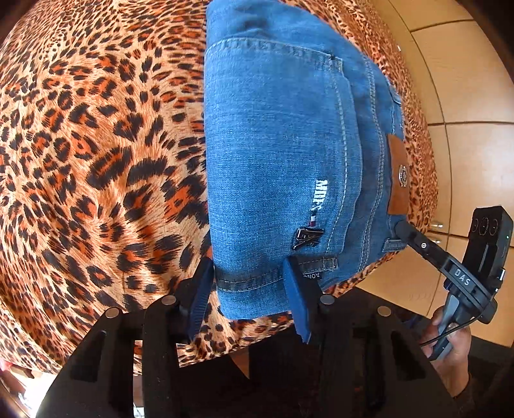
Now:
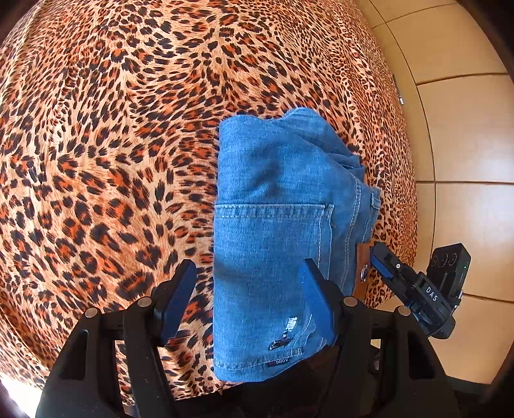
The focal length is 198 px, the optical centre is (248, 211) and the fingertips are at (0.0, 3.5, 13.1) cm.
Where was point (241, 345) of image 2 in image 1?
[251, 234]
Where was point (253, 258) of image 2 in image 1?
[250, 83]
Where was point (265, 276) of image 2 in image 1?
[270, 106]
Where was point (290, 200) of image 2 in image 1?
[286, 46]
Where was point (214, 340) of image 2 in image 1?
[211, 235]
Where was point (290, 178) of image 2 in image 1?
[283, 29]
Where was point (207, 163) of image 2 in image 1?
[197, 41]
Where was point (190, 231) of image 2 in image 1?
[178, 96]
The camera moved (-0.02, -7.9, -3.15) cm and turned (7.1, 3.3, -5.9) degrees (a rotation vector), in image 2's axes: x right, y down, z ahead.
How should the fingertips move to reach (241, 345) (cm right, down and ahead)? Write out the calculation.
Same point in image 1: (251, 234)
Lens distortion: too large to triangulate
Depth by eye ~ 12.7 cm
Right of the camera ~ -0.5 cm
Down from the camera ~ 10.3 cm
From the fingertips = (right, down, depth) - fingertips = (-0.5, 10.3, 12.7) - (0.0, 3.5, 13.1) = (-0.5, 6.8, -0.4) cm
Would closing now pinch that exact spot? no
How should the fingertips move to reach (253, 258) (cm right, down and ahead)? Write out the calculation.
Same point in image 1: (250, 83)
Lens distortion: too large to triangulate
Depth by eye ~ 12.3 cm
Right of the camera = (x - centre x) * depth / focal length = (253 - 248) * 12.3 / 198 = 0.3 cm
Down from the camera = (y - centre y) * depth / focal length = (258 - 211) * 12.3 / 198 = 2.9 cm
From the fingertips = (right, down, depth) - fingertips = (0.3, 2.9, 12.3) - (0.0, 3.5, 13.1) = (0.3, -0.6, -0.8) cm
Would closing now pinch that exact spot? yes
